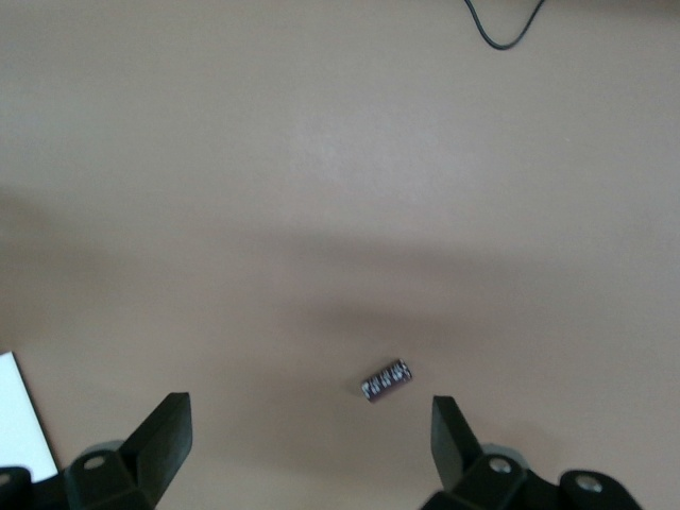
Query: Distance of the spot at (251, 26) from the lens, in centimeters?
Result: Estimated at 49 cm.
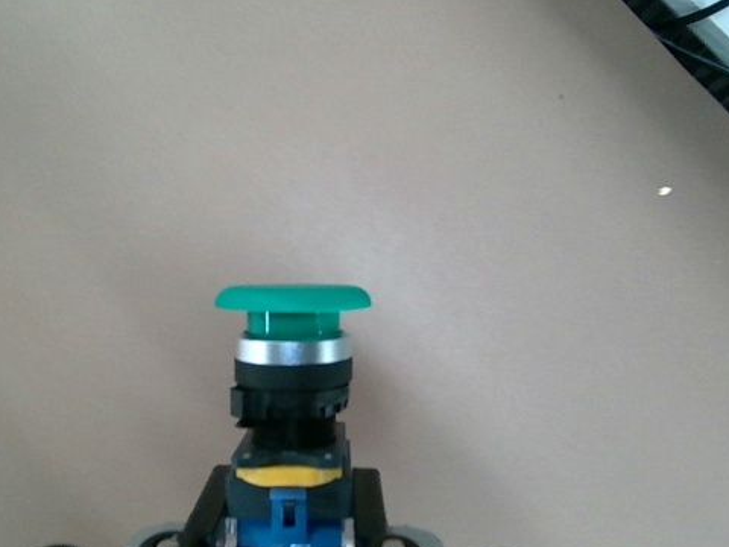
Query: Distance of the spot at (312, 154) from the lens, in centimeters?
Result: Estimated at 34 cm.
